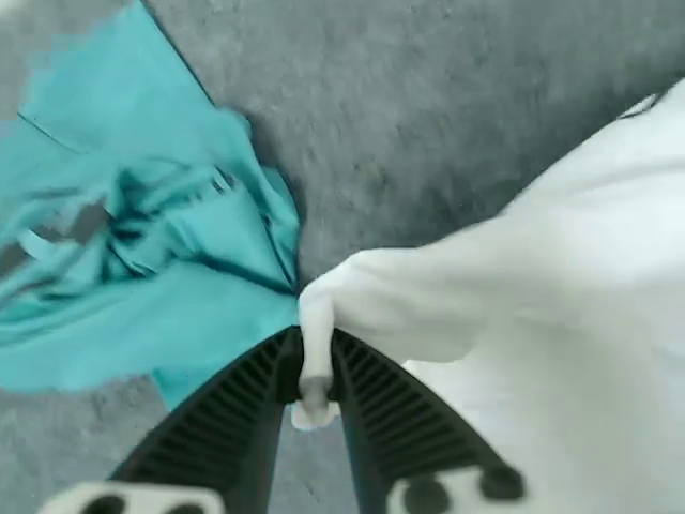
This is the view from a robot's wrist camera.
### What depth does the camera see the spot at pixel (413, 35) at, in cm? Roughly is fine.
21 cm

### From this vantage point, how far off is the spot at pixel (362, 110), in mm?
216 mm

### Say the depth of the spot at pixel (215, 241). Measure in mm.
215 mm

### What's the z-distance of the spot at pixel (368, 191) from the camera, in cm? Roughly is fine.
22 cm

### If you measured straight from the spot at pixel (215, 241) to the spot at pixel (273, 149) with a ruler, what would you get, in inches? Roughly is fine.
2 in

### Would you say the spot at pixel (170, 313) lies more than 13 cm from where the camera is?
yep

